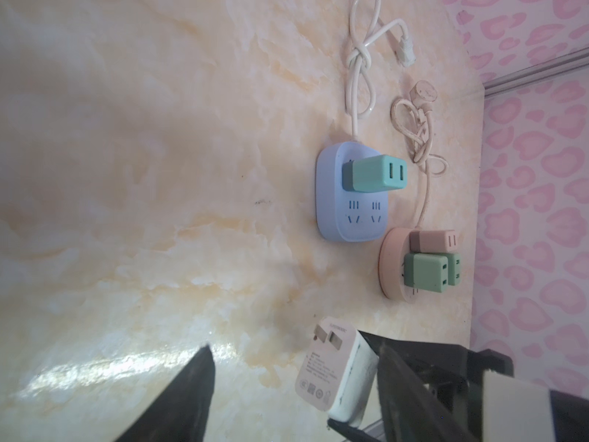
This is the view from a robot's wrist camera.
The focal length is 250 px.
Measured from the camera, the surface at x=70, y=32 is 136 mm away.
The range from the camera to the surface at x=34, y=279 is 128 mm.
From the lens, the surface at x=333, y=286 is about 280 mm away.
